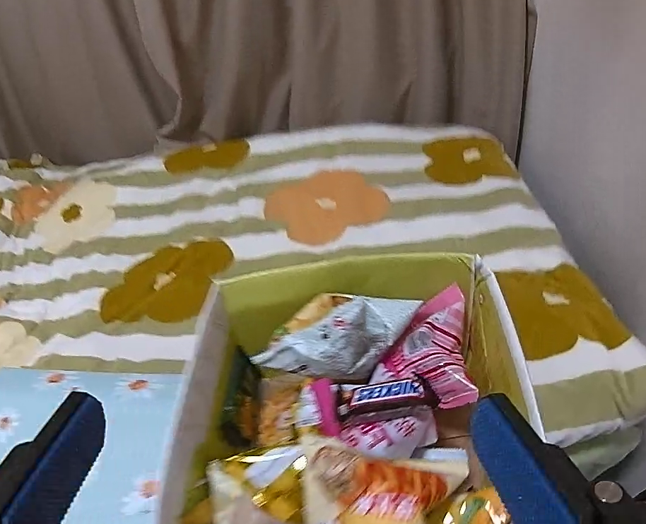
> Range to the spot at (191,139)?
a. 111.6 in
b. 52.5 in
b
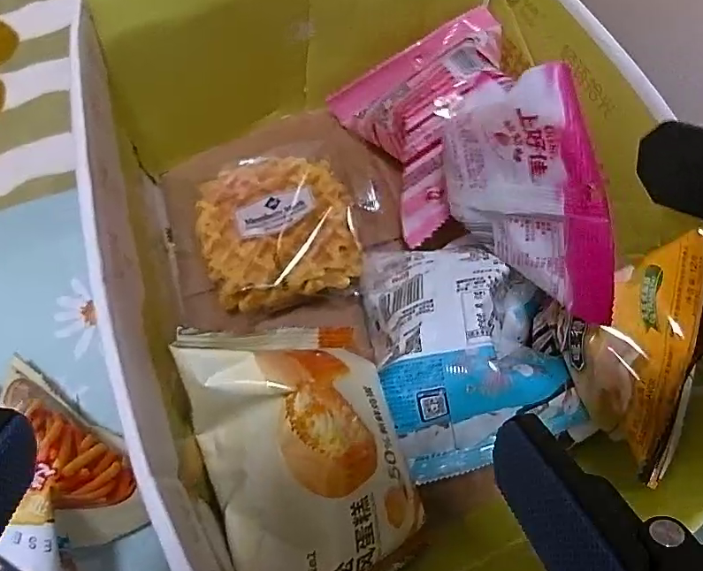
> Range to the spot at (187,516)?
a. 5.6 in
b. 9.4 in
a
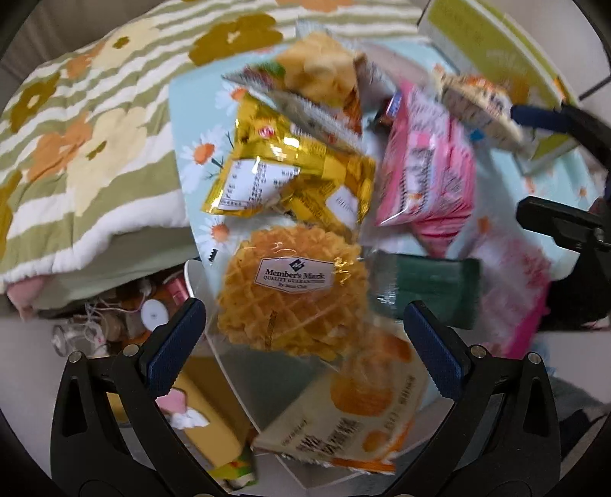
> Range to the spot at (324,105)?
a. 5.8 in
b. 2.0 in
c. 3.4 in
a
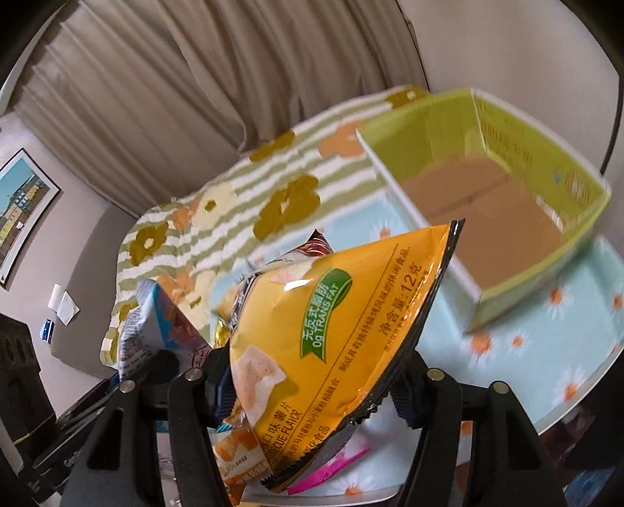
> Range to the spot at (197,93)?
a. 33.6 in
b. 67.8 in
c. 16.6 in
a
